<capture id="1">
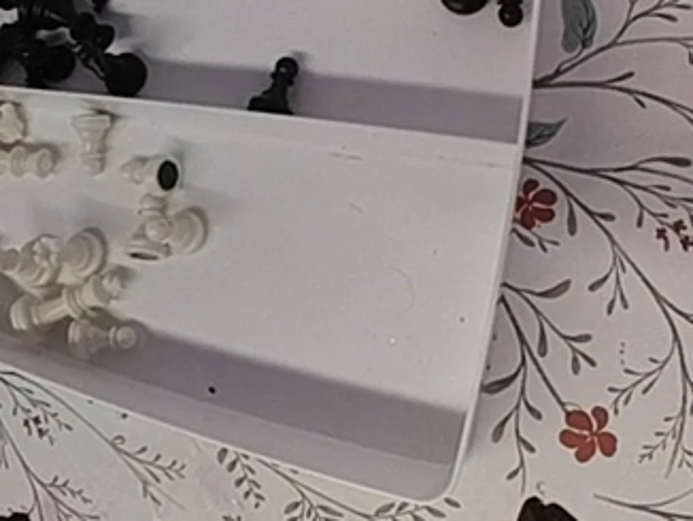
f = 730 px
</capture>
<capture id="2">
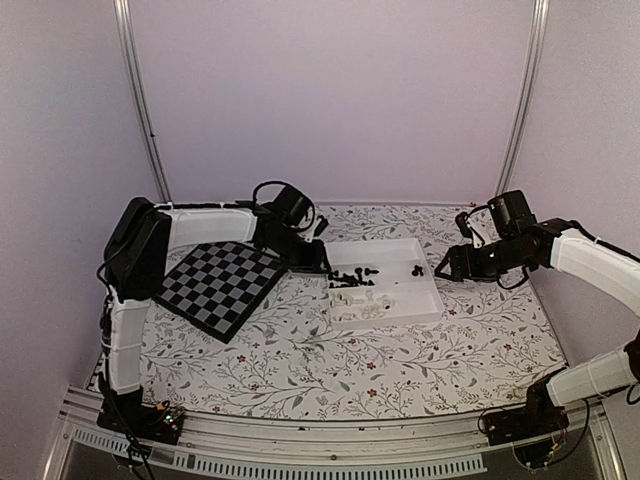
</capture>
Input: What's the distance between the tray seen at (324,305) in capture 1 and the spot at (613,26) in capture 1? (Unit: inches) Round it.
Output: 5 inches
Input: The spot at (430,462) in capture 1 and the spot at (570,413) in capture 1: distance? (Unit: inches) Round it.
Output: 2 inches
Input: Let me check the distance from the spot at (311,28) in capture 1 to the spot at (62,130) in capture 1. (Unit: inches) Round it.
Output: 4 inches
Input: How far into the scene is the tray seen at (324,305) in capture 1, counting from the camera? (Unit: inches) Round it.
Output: 10 inches
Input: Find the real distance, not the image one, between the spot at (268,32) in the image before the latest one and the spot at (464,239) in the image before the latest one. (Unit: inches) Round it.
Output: 4 inches
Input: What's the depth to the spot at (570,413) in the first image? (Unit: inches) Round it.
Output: 9 inches
